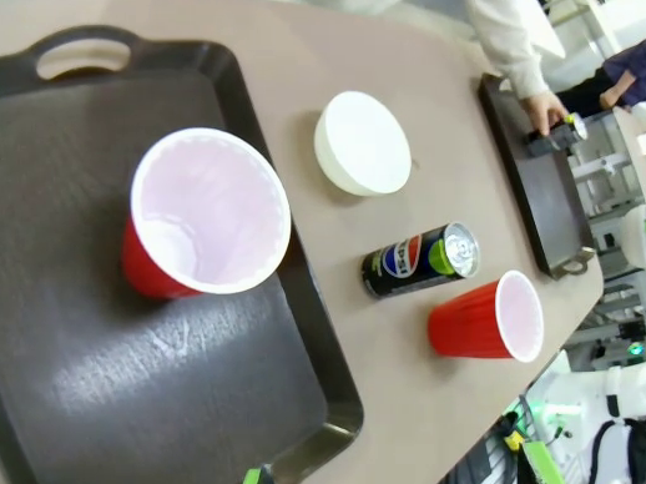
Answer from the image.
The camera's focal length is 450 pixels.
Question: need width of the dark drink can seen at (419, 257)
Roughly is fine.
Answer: 5 cm

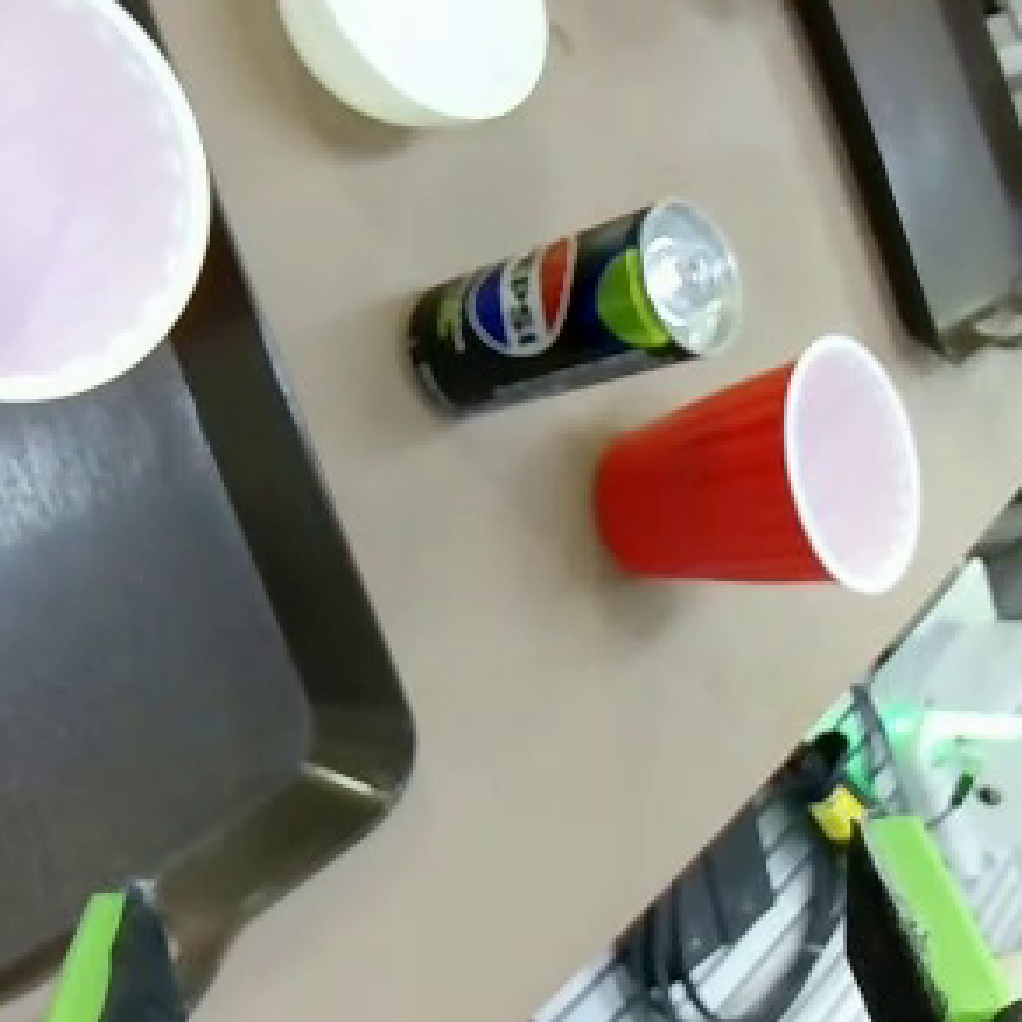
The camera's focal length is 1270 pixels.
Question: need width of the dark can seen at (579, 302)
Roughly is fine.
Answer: 5 cm

